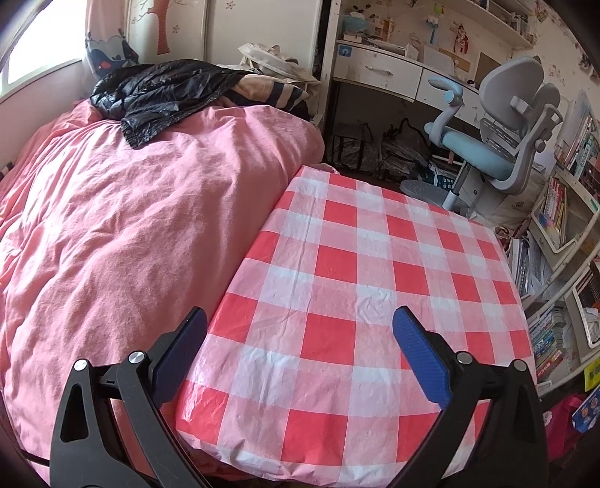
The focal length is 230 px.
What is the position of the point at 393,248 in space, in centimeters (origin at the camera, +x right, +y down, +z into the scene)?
(15.0, 0.7, 34.3)

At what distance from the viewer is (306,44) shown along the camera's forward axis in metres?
0.756

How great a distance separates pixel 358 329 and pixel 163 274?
222 mm

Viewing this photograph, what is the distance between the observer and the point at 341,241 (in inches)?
13.30

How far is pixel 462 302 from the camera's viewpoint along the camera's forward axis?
0.280m

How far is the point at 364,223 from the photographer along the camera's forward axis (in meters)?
0.374

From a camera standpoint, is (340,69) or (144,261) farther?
(340,69)

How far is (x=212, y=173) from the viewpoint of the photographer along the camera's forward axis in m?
0.334

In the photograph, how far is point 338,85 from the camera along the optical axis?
3.295 feet

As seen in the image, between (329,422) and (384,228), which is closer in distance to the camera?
(329,422)

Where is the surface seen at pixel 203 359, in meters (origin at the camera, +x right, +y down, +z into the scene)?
(-0.094, 0.113, 0.193)

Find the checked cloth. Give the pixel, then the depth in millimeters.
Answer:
(356, 282), 290 millimeters

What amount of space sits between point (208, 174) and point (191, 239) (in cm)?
12.4

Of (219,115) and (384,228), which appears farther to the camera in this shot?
(219,115)

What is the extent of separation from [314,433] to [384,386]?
8.8 cm

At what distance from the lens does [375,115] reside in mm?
1379

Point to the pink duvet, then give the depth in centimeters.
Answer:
(131, 225), 23.4 centimeters

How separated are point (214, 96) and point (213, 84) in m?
0.064

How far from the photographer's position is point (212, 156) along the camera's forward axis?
372 millimetres
